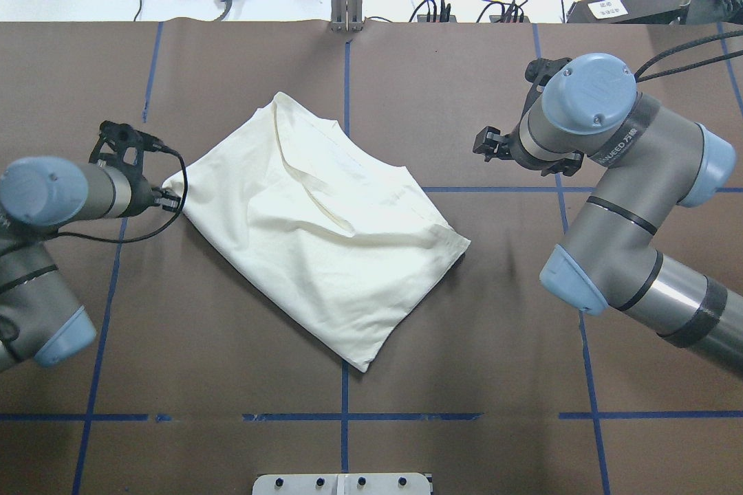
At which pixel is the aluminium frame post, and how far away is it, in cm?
(346, 15), 99.0 cm
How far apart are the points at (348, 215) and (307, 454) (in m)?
0.397
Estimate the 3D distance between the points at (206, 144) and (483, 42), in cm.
61.7
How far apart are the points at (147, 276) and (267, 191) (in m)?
0.255
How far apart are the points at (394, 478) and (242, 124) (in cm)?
68.5
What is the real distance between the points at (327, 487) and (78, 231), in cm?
61.4
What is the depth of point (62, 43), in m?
1.019
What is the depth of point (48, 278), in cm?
58.1
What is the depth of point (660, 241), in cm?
86.6
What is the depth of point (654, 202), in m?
0.477
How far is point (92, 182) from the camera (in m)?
0.574
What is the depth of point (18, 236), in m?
0.559
